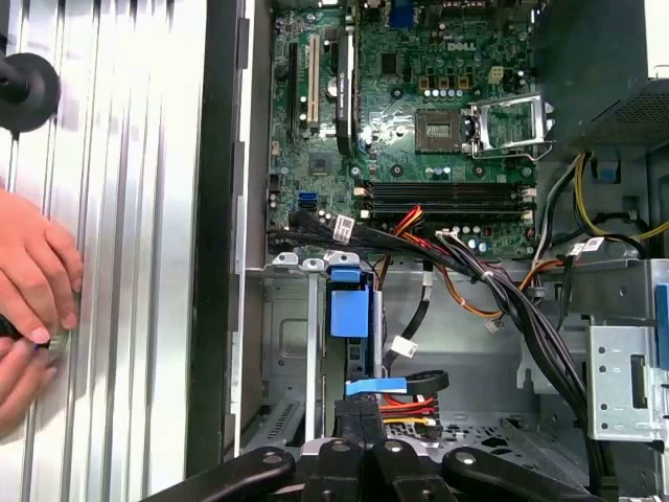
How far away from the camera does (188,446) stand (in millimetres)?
218

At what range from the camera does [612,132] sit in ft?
1.03

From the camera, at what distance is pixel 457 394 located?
0.38 m

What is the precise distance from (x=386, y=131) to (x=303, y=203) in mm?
102

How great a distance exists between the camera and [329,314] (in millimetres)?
239

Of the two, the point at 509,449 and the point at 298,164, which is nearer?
the point at 509,449

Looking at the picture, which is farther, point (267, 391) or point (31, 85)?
point (31, 85)

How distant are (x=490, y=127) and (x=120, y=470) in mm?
475

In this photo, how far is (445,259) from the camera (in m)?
0.32

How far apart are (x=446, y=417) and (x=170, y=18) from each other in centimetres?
48.4

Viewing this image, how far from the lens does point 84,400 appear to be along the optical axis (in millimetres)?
399

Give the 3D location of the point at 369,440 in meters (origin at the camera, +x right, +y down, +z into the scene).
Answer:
(0.011, 0.055, 0.123)

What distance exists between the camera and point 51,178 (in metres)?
0.42

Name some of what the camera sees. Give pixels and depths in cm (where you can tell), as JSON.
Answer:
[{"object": "blue-ended flat wire", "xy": [376, 386]}, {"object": "perforated silver cage", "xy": [282, 421], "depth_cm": 31.8}]

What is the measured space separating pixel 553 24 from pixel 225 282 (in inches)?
13.91

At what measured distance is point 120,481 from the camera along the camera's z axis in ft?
1.28

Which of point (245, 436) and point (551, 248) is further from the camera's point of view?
point (551, 248)

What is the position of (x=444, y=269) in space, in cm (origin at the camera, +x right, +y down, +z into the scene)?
(9.4, 1.2, 34.9)
